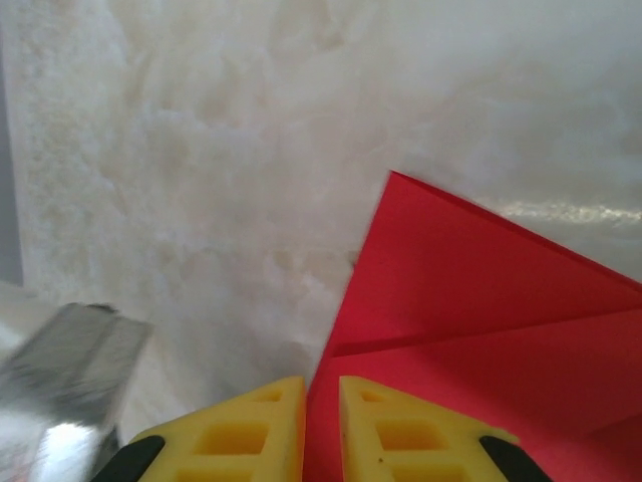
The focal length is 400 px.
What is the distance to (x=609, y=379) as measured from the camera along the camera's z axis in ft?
0.268

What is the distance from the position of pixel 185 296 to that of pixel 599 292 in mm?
176

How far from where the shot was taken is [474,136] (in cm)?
9.7

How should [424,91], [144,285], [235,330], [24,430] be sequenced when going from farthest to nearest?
1. [144,285]
2. [235,330]
3. [424,91]
4. [24,430]

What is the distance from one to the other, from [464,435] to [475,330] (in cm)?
4.1

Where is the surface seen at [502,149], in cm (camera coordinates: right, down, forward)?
(4.3, -2.3, 9.3)

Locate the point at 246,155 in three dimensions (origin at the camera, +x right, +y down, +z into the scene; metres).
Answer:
(-0.030, -0.036, 0.157)

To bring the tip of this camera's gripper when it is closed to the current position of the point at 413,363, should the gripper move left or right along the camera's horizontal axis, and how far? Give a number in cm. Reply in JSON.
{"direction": "right", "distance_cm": 2.6}

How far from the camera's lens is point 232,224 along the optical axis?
6.61 inches

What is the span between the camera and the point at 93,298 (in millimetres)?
297

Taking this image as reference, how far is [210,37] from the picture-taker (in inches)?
6.50

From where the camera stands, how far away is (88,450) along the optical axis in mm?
76

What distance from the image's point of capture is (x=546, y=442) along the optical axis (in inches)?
3.59

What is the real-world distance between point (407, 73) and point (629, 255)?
0.069 m

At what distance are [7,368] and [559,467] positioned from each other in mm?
120

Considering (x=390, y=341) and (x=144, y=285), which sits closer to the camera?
(x=390, y=341)

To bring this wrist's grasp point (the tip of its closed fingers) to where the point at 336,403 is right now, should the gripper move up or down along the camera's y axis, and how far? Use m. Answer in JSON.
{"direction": "down", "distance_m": 0.020}

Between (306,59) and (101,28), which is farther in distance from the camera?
(101,28)

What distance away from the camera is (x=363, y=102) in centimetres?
11.8

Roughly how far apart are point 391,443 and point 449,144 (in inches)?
2.84

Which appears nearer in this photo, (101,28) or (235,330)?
(235,330)

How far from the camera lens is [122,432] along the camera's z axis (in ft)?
0.932

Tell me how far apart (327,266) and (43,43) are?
13.22 inches

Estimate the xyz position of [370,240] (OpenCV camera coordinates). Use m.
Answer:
(0.015, -0.001, 0.120)

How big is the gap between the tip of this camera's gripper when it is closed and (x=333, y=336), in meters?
0.042

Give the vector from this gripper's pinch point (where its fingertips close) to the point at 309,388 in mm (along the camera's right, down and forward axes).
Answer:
(-5, 18, 53)

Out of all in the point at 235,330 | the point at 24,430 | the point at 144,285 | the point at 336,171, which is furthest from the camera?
the point at 144,285
